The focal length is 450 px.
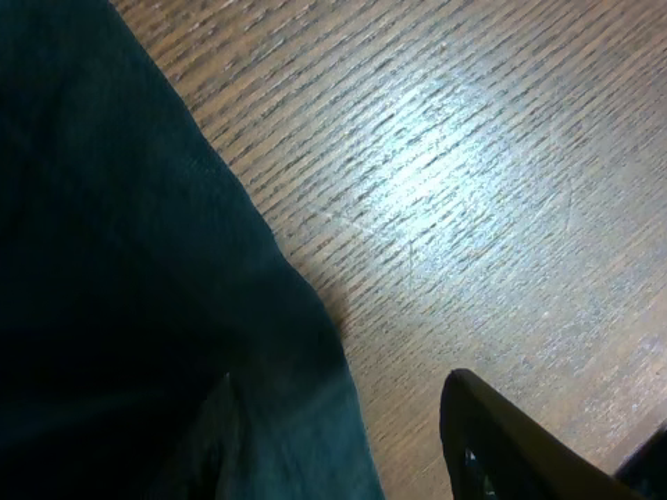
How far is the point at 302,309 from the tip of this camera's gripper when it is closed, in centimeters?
2.3

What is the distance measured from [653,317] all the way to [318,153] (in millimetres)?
153

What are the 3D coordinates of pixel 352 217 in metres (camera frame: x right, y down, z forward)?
(0.004, -0.007, 0.095)

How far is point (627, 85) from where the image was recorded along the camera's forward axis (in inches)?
4.53

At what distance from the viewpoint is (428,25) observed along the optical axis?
8.6 centimetres

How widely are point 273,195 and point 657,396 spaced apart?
20.3cm

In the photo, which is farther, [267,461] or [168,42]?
[267,461]

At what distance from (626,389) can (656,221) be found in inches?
2.99

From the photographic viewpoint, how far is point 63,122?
66 mm

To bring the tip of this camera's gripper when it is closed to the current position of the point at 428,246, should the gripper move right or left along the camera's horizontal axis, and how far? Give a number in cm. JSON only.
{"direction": "right", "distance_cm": 2.2}

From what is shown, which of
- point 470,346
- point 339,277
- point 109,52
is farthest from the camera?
point 470,346

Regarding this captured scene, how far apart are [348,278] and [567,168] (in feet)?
0.218

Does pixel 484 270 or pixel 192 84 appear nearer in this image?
pixel 192 84

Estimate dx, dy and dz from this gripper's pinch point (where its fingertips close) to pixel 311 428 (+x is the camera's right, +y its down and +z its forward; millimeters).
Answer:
(-6, 9, 14)

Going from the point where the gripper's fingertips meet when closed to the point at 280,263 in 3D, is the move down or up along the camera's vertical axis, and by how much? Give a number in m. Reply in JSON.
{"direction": "up", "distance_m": 0.032}

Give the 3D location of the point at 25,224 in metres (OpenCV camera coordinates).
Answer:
(-0.046, -0.004, 0.068)

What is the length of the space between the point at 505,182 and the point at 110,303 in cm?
9.0

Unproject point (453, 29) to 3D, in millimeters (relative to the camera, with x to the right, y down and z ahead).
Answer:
(24, -44, 89)

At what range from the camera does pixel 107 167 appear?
7.0cm

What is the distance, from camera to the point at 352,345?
10.8 cm

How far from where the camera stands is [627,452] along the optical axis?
20.5cm

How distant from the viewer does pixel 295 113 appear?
0.268ft

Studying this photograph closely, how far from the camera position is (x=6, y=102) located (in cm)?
6.2

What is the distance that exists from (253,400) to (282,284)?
0.028 m

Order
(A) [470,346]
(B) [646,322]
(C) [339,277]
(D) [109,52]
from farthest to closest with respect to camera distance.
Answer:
(B) [646,322] → (A) [470,346] → (C) [339,277] → (D) [109,52]

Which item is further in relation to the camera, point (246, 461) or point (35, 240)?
point (246, 461)

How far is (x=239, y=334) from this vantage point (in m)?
0.091
